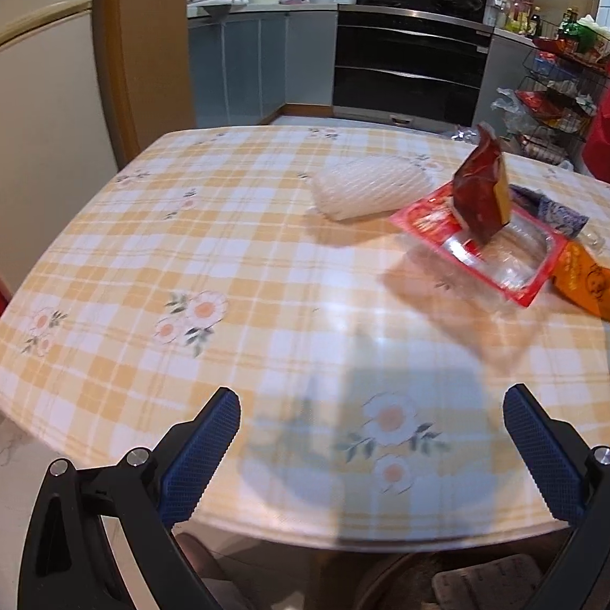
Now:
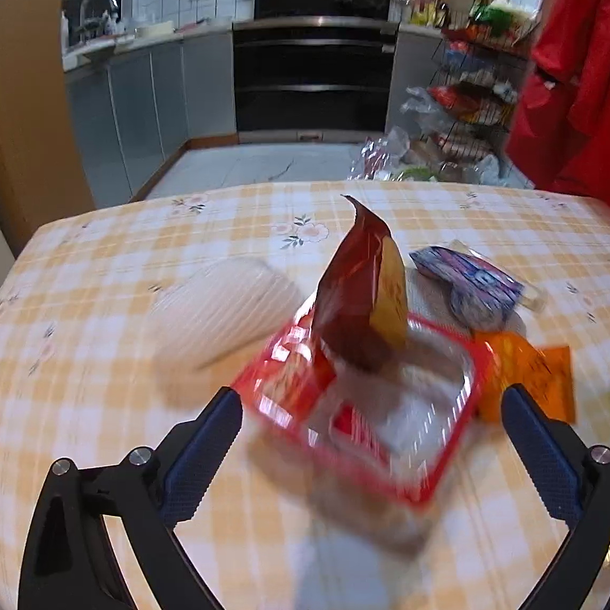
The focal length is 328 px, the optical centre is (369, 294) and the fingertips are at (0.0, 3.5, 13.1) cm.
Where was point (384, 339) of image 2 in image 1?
[499, 208]
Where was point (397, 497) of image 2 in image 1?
[507, 295]
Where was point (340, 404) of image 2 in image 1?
[467, 241]
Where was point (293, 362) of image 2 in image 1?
[434, 214]
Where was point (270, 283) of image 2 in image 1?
[414, 174]
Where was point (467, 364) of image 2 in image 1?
[551, 242]
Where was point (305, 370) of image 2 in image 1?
[442, 220]
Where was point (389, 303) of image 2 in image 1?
[504, 188]
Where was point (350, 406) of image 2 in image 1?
[473, 243]
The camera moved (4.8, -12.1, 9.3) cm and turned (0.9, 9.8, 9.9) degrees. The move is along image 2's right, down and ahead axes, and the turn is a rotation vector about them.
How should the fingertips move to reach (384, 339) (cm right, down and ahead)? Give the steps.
In image 1: (499, 208)
Lens distortion: too large to triangulate
Estimated depth ≈ 20.6 cm
Right of the camera = (x - centre x) × depth / focal length = (384 - 369) × 20.6 / 328 = 0.9 cm
Down from the camera = (y - centre y) × depth / focal length = (339 - 294) × 20.6 / 328 = 2.8 cm
Offset = (right, down, depth) - fingertips = (0.9, 2.8, 20.6) - (0.0, 3.5, 13.1) = (0.9, -0.7, 7.5) cm
Would closing now pinch that exact spot? no
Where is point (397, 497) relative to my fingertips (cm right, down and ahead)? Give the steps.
In image 1: (507, 295)
Lens distortion: too large to triangulate
Estimated depth ≈ 15.5 cm
Right of the camera ≈ 1.5 cm
Down from the camera ≈ 11.2 cm
Offset = (right, down, depth) - fingertips = (1.5, 11.2, 15.5) - (0.0, 3.5, 13.1) = (1.5, 7.7, 2.4) cm
Would closing now pinch that exact spot? no
